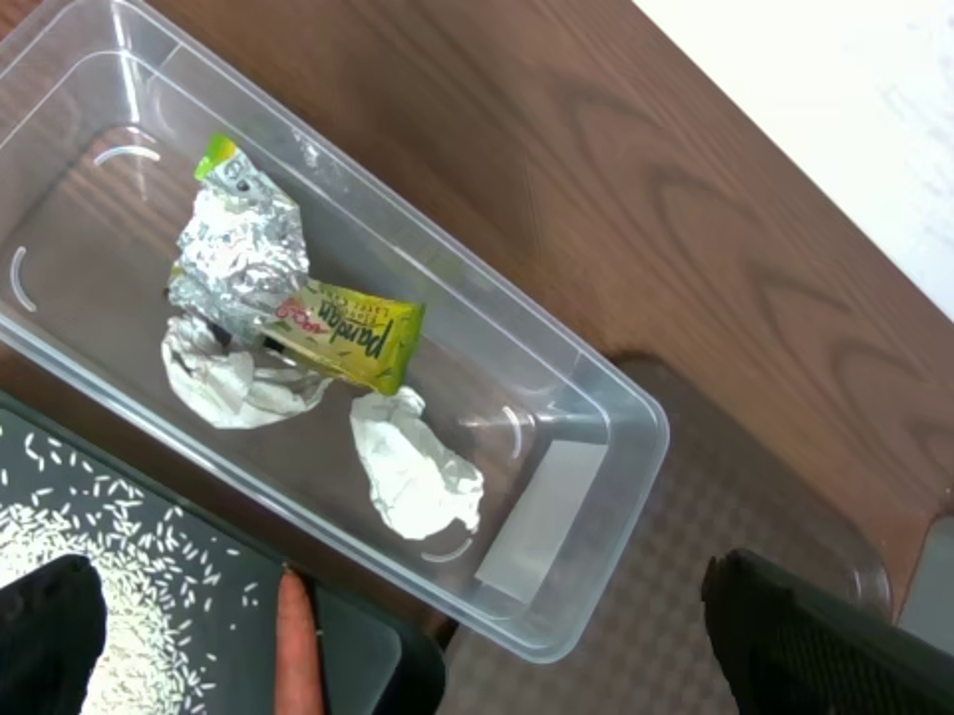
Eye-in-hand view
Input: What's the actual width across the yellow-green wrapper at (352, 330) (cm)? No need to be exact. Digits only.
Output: 7
